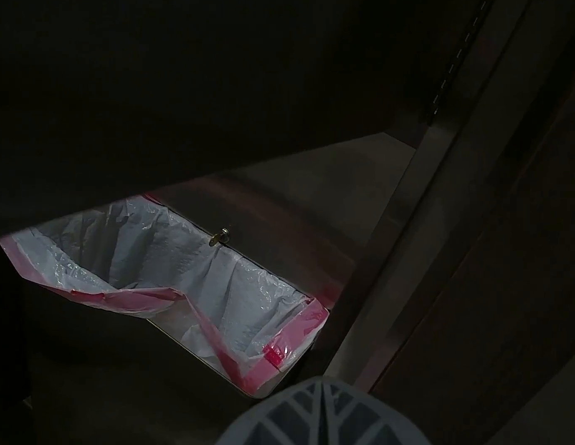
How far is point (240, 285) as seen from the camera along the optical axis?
0.571 metres

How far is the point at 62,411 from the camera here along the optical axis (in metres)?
0.646

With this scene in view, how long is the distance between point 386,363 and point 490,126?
247mm

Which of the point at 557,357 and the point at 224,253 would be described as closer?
the point at 557,357

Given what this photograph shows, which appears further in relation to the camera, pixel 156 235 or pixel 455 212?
pixel 156 235

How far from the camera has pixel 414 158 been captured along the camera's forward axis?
0.349 metres

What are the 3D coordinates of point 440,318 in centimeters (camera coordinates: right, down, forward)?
(4.9, 3.0, 12.4)

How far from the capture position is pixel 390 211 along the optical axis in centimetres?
37.4

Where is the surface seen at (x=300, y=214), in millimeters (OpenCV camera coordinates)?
(15, -12, 506)

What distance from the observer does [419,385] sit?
0.134m

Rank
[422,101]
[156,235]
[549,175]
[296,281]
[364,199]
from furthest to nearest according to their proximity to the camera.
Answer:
[156,235]
[296,281]
[364,199]
[422,101]
[549,175]

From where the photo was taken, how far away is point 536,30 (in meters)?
0.275

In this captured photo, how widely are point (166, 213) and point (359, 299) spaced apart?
1.095 ft

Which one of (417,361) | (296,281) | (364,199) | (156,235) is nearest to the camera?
(417,361)

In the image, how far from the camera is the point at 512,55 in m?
0.288

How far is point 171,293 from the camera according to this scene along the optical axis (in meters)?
0.428

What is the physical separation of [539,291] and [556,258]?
11mm

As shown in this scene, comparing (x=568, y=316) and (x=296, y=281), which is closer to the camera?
(x=568, y=316)

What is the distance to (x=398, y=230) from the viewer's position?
373 millimetres

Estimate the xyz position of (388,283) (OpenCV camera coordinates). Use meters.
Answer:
(0.100, 0.058, 0.393)

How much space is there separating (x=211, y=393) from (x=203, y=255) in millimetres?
225

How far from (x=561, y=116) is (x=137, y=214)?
601 mm

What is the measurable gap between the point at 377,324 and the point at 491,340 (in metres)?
0.300
